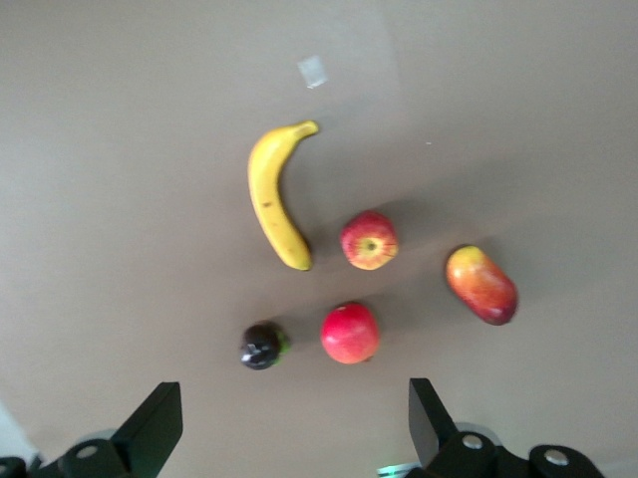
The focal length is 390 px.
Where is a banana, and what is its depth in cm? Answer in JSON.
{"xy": [273, 193], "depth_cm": 47.1}
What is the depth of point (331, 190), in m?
0.497
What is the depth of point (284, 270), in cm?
54.4
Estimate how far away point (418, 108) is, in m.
0.452
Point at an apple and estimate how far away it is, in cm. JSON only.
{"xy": [370, 241], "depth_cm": 45.4}
